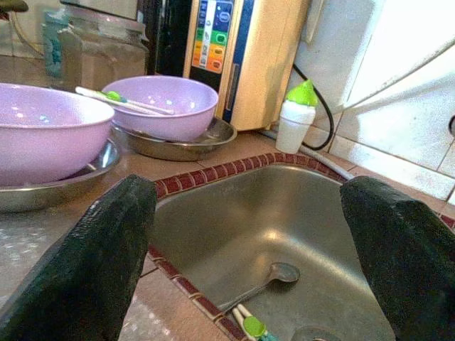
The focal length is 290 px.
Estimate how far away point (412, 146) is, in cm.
44.4
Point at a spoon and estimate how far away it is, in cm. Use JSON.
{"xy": [286, 273], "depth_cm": 43.9}
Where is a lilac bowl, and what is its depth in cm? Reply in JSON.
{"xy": [54, 131], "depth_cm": 19.3}
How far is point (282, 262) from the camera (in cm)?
45.9
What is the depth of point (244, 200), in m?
0.42
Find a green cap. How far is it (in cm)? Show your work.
Position in the image: (303, 95)
Endpoints: (291, 100), (314, 91)
Size in the image = sqrt((314 - 291)^2 + (100 - 91)^2) = 25 px
Physical size ≈ 3.8 cm
Distance from the camera = focal length * physical size / size in the image = 290 * 3.8 / 25 = 44.1 cm
